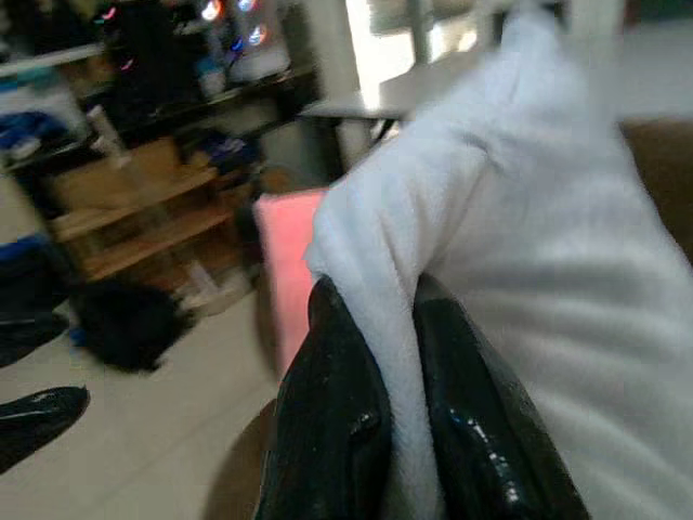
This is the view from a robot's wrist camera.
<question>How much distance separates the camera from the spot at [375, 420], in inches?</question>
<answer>2.3 inches</answer>
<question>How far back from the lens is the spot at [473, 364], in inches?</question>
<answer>2.5 inches</answer>
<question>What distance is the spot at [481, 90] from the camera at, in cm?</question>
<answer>12.2 centimetres</answer>
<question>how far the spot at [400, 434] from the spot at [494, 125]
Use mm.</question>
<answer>86 millimetres</answer>
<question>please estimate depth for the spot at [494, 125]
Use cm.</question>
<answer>11.5 centimetres</answer>
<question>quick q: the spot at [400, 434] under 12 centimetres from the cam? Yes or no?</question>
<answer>yes</answer>
